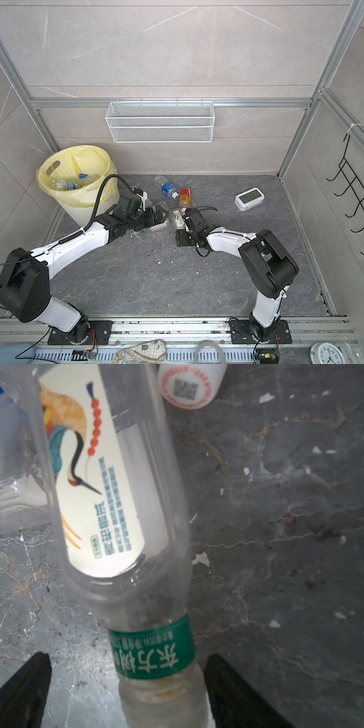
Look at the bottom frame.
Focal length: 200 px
Q: Say the depth of the crane-label bottle at pixel <110, 467>. Answer in centimetres. No need to be exact.
A: 7
Q: Say the depth of the spot at pixel <10, 608>. Answer in centimetres. No need to be exact.
A: 13
Q: Say the depth of the spot at pixel <114, 649>. Answer in centimetres. No need to be exact.
A: 8
Q: Say the depth of the spot at pixel <82, 381>. Answer in centimetres. No need to be exact.
A: 7
Q: Say the depth of the spot at pixel <103, 393>. Answer in centimetres. No need to be exact.
A: 7
Q: Say the depth of the spot at pixel <27, 695>. Answer in centimetres. No need to be exact.
A: 6
Q: What is the distance between the camera and the spot at pixel <356, 546>? Answer in centimetres. No need to be exact.
A: 12
Q: Along the viewing direction, how far away is the spot at pixel <288, 637>? Answer in centimetres. No need to be exact.
A: 12
